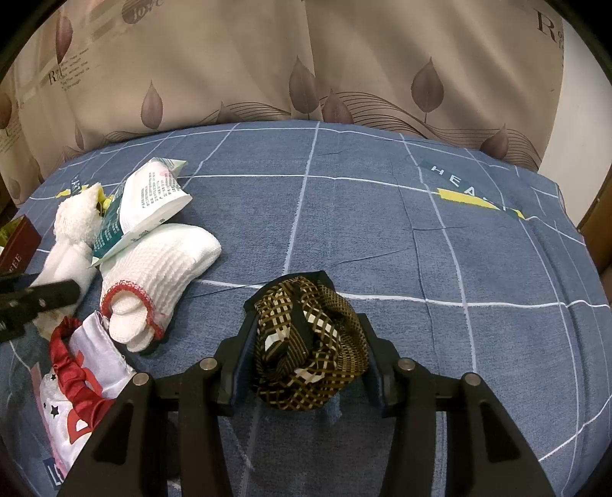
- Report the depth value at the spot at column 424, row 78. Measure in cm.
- Approx. 23.1 centimeters.
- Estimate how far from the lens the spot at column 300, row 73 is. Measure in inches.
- Approx. 9.5 inches.
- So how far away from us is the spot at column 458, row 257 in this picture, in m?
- Approx. 0.153 meters.
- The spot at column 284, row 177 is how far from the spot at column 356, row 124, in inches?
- Approx. 7.7 inches.
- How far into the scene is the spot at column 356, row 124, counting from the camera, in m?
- Approx. 0.317 meters.
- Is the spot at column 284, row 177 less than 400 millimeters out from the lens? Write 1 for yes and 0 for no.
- 1
